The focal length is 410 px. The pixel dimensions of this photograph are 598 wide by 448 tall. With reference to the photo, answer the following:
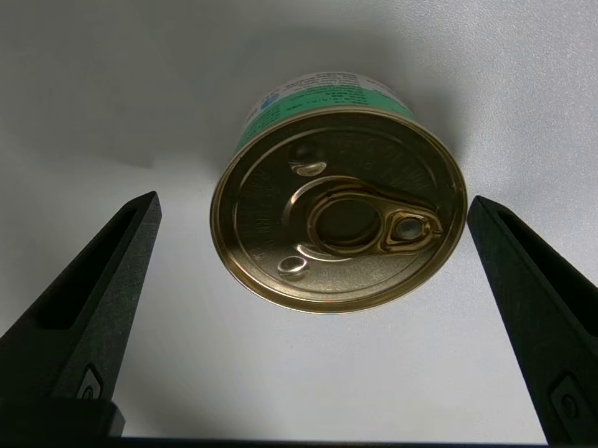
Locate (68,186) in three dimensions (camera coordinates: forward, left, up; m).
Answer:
(0.140, 0.082, 0.013)

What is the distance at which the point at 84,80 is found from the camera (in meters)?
0.12

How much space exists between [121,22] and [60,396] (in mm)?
97

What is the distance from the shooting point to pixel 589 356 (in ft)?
0.25

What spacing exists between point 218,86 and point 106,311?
7.3 cm

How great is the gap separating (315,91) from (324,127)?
15 millimetres

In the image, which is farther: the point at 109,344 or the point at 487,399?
the point at 487,399

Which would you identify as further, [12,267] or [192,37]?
[12,267]

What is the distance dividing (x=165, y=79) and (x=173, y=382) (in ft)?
0.52

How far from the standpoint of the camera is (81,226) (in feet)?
0.49

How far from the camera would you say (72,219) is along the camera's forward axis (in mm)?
148

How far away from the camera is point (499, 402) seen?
230 mm

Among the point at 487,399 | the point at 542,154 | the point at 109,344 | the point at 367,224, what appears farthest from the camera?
the point at 487,399

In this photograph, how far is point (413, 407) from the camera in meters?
0.23

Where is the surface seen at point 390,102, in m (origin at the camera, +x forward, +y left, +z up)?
(0.103, -0.023, 0.030)

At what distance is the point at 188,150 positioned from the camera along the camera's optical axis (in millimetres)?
134

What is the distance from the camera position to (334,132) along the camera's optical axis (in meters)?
0.10

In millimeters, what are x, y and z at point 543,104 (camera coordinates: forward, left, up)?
(131, -77, 37)

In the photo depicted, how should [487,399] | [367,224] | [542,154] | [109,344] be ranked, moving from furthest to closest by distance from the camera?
1. [487,399]
2. [542,154]
3. [367,224]
4. [109,344]

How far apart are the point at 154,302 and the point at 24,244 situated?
2.21 inches

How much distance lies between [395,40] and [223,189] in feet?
0.22

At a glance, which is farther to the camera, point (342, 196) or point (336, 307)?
point (336, 307)

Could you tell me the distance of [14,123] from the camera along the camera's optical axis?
0.13m
